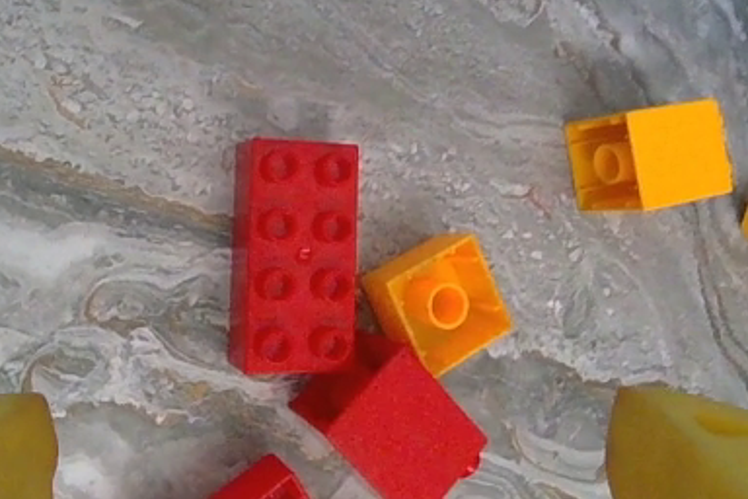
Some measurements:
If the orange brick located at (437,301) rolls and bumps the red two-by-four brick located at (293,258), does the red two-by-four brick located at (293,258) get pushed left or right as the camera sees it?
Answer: Left
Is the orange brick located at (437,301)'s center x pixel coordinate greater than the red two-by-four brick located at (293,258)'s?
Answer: Yes
